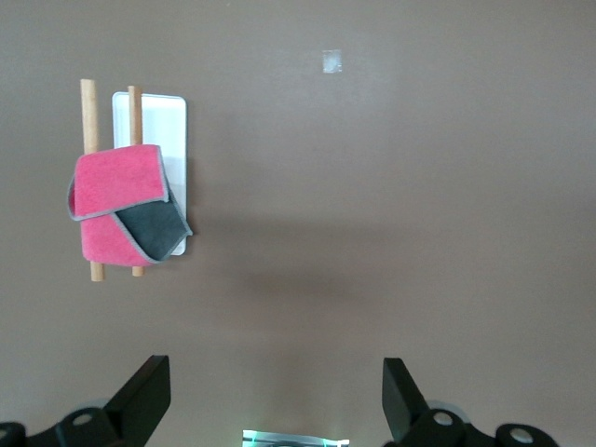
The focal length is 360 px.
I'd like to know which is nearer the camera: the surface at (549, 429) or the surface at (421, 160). The surface at (421, 160).
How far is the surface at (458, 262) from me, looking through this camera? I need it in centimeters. 57.3 cm.
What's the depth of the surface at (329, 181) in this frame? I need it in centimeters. 54.8 cm.
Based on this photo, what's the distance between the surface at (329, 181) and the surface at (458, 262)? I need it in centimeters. 24.5 cm.
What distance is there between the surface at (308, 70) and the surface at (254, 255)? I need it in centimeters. 28.9 cm.
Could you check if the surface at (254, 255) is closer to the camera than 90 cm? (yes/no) Yes.
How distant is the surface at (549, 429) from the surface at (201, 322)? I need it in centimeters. 64.6 cm.
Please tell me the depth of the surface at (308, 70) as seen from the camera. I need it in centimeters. 51.2 cm.
